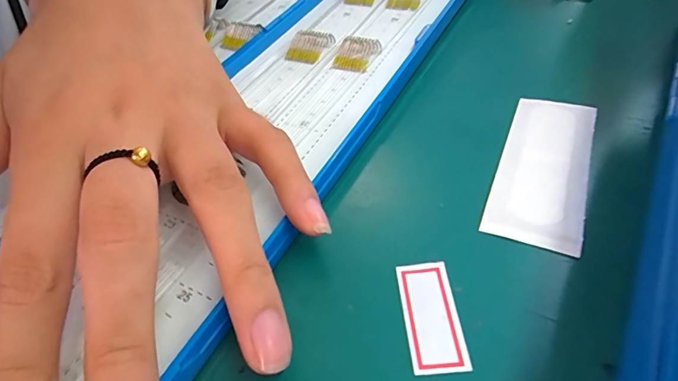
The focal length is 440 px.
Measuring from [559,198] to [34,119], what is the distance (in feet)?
0.571

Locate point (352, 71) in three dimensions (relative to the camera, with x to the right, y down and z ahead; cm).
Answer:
(0.7, -5.9, 21.5)

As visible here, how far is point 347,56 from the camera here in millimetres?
221

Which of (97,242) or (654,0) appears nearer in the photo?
(97,242)

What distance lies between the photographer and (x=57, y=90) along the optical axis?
0.140 meters

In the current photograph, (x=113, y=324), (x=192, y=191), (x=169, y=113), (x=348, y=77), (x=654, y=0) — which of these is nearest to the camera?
(x=113, y=324)

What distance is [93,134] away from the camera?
0.134 m

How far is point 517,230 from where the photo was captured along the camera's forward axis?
0.471 feet

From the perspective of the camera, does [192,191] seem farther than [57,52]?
No

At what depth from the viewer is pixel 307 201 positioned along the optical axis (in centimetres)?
13.5

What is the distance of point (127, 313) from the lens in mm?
102

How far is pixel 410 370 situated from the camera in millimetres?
116

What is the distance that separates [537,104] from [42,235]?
0.192 m

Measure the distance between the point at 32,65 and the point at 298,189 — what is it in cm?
10.6

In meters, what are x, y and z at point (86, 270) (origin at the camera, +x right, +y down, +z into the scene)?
(-0.061, 0.019, 0.105)

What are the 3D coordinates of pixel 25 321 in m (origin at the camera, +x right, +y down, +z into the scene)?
(-0.080, 0.034, 0.110)

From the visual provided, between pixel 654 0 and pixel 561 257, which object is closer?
pixel 561 257

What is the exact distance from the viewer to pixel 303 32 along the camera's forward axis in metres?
0.236

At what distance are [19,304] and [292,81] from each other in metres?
0.151

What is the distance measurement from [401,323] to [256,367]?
0.141ft

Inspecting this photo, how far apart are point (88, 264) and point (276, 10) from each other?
0.735 feet

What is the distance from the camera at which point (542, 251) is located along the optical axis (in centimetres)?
13.9

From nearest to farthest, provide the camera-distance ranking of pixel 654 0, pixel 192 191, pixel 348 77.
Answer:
pixel 192 191 → pixel 348 77 → pixel 654 0
